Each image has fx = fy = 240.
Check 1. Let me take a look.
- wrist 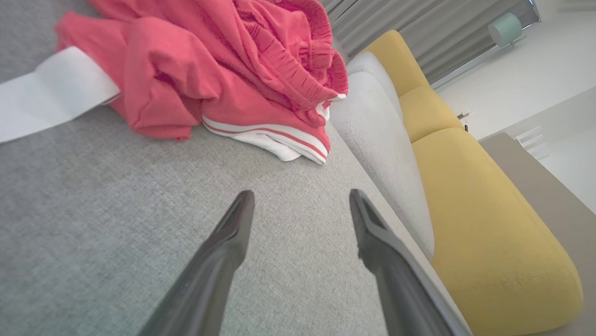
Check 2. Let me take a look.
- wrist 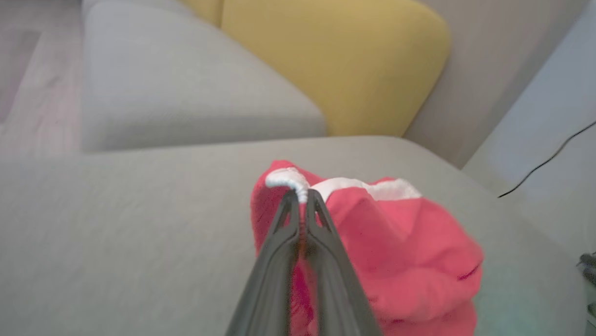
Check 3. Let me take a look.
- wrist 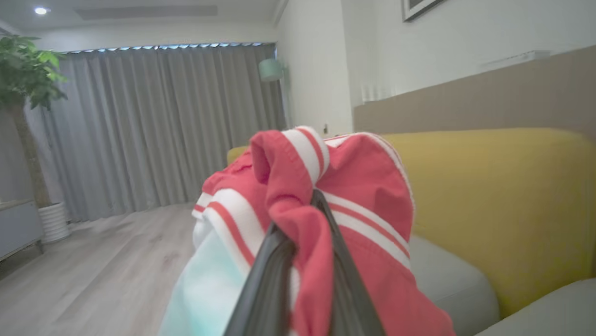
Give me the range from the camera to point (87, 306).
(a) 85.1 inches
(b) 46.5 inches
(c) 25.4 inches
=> b
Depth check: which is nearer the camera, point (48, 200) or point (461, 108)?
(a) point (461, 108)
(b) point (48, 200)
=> a
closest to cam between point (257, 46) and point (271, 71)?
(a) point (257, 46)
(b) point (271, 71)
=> b
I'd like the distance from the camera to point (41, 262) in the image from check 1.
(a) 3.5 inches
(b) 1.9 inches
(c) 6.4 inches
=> a
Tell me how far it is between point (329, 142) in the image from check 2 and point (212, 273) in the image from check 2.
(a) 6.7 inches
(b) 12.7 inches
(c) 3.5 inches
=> b
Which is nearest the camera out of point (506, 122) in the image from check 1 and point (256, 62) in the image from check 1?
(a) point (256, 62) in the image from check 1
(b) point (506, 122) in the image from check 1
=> a
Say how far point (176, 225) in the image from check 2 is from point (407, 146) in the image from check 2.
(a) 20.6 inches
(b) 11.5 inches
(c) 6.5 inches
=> a
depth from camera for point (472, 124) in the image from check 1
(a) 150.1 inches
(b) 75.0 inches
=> b
